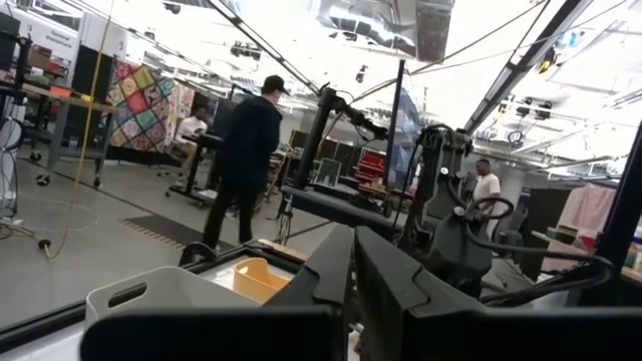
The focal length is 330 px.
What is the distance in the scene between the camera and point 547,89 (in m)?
4.35

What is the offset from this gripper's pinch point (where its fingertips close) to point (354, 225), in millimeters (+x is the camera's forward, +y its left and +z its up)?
(985, -93, -121)

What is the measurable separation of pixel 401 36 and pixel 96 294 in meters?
4.08

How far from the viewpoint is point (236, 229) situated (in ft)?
12.51

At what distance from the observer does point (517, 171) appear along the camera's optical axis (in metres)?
4.91

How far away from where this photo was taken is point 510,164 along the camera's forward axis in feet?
16.15

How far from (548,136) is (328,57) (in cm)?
344.2

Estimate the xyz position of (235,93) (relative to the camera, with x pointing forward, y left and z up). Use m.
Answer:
(5.323, 1.454, 1.473)

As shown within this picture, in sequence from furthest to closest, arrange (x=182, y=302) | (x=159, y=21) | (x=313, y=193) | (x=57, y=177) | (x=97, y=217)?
(x=159, y=21) → (x=57, y=177) → (x=97, y=217) → (x=313, y=193) → (x=182, y=302)

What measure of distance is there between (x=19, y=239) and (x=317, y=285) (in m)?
3.09

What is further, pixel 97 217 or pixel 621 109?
pixel 621 109

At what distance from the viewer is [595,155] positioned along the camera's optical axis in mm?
4525

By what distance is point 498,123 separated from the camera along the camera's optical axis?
4827 mm

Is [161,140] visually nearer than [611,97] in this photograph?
No

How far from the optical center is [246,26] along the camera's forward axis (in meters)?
4.14

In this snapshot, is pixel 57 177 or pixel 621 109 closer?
pixel 57 177

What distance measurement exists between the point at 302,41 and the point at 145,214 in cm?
314.6

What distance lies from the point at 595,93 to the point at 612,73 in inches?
20.57

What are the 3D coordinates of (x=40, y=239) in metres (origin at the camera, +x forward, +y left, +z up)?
(2.329, 2.052, -0.403)

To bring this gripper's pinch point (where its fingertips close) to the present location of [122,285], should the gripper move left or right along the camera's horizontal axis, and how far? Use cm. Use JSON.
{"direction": "left", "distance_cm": 24.7}

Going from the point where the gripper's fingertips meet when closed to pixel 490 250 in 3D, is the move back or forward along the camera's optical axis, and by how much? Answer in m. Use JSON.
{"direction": "forward", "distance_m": 0.254}

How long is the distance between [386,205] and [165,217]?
3124 millimetres

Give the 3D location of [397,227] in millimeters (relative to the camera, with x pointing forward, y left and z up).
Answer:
(1045, -237, -140)

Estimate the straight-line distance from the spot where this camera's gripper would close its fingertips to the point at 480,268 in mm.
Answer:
291

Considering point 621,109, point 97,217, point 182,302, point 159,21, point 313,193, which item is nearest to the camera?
point 182,302

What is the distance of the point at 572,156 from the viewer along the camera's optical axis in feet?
15.22

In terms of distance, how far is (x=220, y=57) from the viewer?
5348mm
